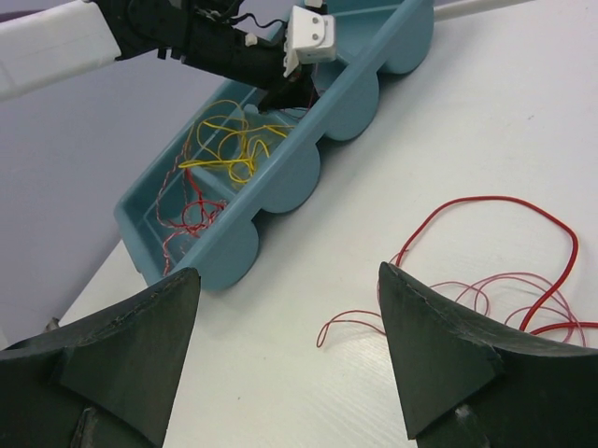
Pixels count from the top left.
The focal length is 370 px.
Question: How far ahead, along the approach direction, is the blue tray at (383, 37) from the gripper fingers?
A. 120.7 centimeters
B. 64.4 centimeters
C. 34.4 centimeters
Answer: C

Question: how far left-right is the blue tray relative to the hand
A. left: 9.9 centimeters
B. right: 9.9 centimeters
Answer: B

